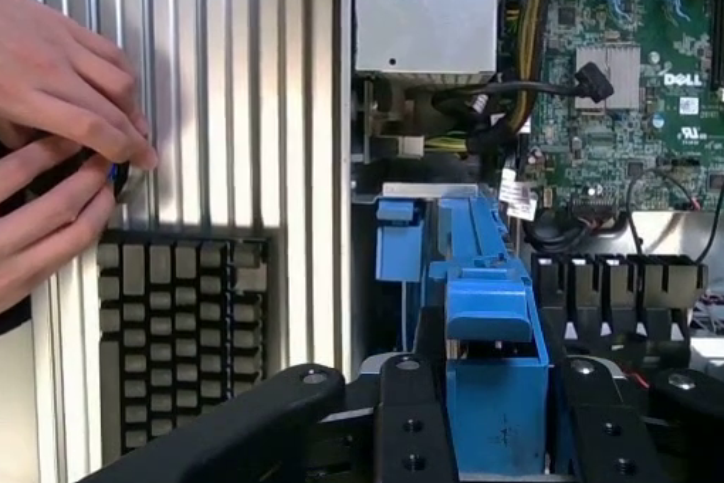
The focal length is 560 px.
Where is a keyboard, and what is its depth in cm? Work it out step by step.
Location: (178, 333)
Edge pixels: (101, 343), (264, 343)
Size in the image = 264 - 101 = 163 px
True size ≈ 12.1 cm
Depth = focal length * true size / size in the image = 560 * 12.1 / 163 = 41.6 cm
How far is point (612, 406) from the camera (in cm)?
9.4
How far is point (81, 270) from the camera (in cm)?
43.4
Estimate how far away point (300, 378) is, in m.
0.103
